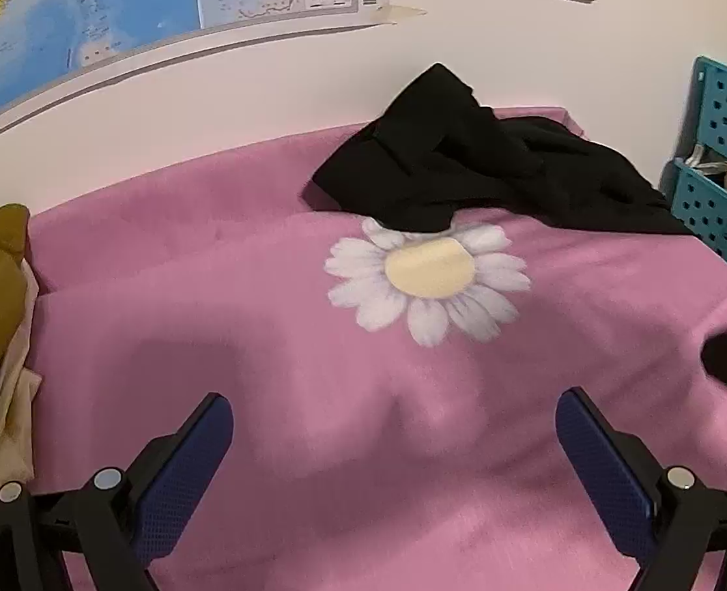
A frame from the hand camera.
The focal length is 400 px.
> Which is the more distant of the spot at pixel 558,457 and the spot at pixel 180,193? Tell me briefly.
The spot at pixel 180,193 is the more distant one.
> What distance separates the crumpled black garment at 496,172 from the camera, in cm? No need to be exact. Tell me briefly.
Somewhere near 27cm.
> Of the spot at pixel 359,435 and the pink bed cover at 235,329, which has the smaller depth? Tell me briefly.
The spot at pixel 359,435 is nearer the lens.
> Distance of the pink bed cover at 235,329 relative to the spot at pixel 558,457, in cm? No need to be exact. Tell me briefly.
18cm or so.
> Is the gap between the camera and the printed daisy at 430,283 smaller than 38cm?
Yep
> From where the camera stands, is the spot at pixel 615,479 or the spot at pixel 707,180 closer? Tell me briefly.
I'd say the spot at pixel 615,479.
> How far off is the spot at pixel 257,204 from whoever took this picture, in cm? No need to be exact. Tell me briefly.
It's 30cm away.
